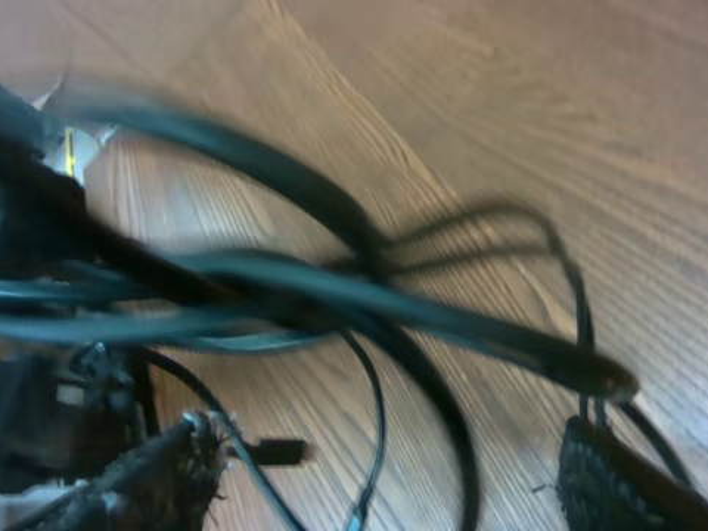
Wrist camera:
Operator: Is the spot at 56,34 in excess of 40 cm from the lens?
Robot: yes
